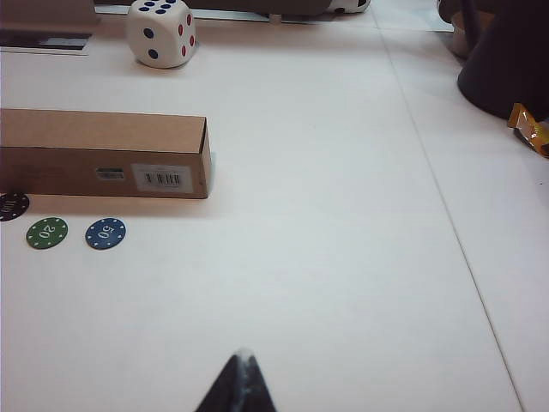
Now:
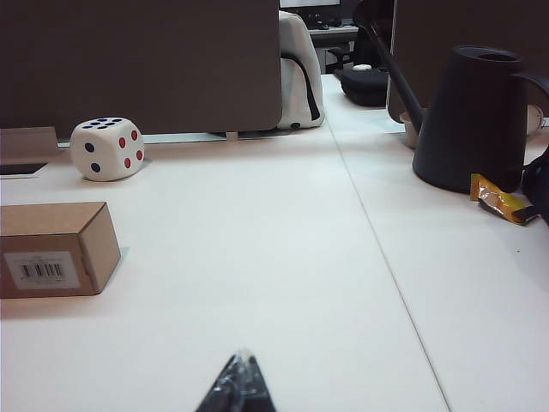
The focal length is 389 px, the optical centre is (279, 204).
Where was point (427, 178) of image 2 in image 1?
[471, 96]
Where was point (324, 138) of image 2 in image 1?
[369, 31]
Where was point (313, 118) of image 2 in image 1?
[359, 4]
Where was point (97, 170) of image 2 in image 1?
[154, 56]
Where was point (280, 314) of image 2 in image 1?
[358, 228]
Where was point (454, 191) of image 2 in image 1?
[494, 115]
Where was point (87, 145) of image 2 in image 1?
[145, 30]
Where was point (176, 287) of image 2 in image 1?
[269, 197]
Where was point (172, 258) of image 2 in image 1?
[257, 168]
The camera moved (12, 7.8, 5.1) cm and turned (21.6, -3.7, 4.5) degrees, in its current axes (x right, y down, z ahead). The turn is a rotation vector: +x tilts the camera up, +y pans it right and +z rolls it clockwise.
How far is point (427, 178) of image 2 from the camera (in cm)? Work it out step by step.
Match in image 1: (471, 96)
Lens distortion: small
Corrected for the turn = (471, 96) rotated by (-21.6, 3.7, -4.5) degrees = (492, 229)
Disparity in x = 492 - 427 = 65 px
Pixels from centre = 492 - 279 = 213 px
Depth = (focal length × move right - pixels from centre × move ahead) / disparity = (389 × 12 - 213 × 5.1) / 65 = (4668 - 1086.3) / 65 = 3581.7 / 65 = 55.1 cm
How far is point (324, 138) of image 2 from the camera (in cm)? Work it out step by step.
Match in image 1: (369, 31)
Lens distortion: small
Corrected for the turn = (369, 31) rotated by (-21.6, 3.7, -4.5) degrees = (379, 180)
Disparity in x = 379 - 324 = 55 px
Pixels from centre = 379 - 279 = 100 px
Depth = (focal length × move right - pixels from centre × move ahead) / disparity = (389 × 12 - 100 × 5.1) / 55 = (4668 - 510) / 55 = 4158 / 55 = 75.6 cm
